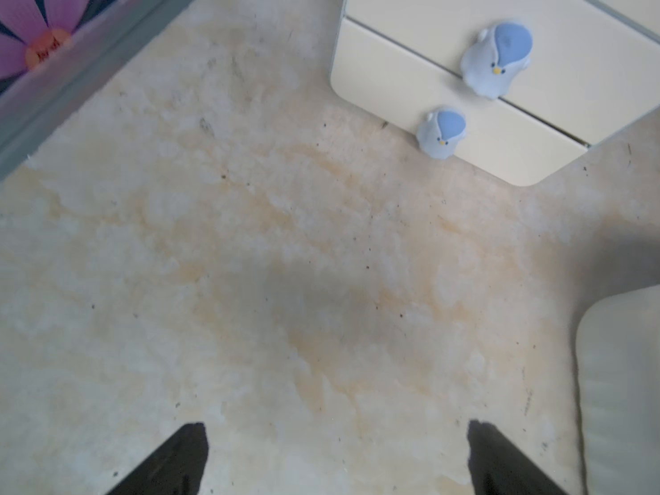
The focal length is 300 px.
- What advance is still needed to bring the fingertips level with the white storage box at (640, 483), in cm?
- 3.1 centimeters.
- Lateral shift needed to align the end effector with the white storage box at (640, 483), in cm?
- Right 15.8 centimeters.
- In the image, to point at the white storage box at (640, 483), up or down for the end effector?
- Down.
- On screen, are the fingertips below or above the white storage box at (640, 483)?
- Above.
